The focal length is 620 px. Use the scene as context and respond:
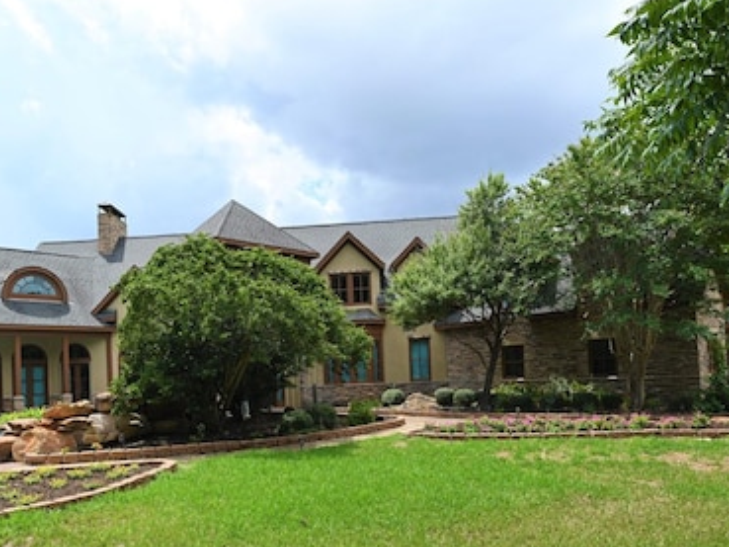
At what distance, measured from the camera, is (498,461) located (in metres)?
10.7

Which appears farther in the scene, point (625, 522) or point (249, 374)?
point (249, 374)

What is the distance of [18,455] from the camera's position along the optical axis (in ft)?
37.3

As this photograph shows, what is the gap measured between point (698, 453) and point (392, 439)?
5.70m

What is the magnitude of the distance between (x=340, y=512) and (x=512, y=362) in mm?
16588

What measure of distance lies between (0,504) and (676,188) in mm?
16013

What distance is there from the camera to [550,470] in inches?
386

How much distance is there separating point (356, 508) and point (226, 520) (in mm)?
1523

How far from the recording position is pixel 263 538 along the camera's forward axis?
5.94 m

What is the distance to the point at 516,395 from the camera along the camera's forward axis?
19.6m

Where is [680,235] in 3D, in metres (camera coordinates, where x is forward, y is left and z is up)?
(16.62, -7.69, 0.89)

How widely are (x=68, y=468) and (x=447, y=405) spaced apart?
543 inches

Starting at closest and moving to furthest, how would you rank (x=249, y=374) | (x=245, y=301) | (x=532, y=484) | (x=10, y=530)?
(x=10, y=530)
(x=532, y=484)
(x=245, y=301)
(x=249, y=374)

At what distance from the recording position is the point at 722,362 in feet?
72.9

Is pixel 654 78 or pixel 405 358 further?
pixel 405 358

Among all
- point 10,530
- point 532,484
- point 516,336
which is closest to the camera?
point 10,530

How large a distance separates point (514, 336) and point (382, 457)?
12.2 meters

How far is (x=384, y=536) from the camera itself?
6.07 m

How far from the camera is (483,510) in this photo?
23.6 feet

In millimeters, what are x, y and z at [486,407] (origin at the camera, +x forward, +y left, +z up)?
(19683, -3683, -4170)

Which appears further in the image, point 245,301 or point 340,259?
point 340,259

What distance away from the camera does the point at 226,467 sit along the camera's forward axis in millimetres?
10114

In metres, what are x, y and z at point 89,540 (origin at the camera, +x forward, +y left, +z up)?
(5.78, 2.73, -2.66)
